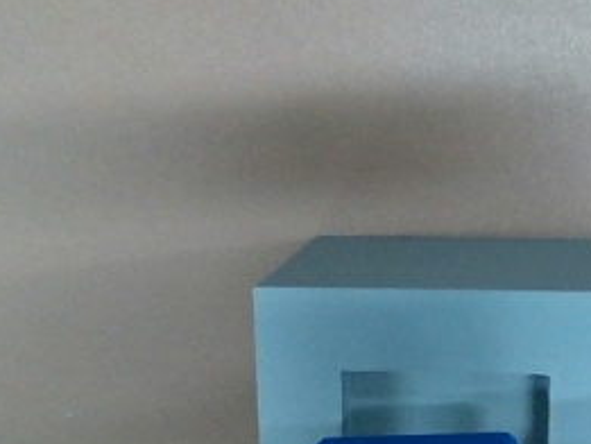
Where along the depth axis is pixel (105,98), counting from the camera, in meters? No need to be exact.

0.30 meters

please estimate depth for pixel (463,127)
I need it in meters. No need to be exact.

0.27 meters

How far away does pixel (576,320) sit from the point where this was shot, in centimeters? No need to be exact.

20 centimeters

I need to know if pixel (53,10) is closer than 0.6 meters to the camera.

yes

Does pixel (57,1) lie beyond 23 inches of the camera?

no

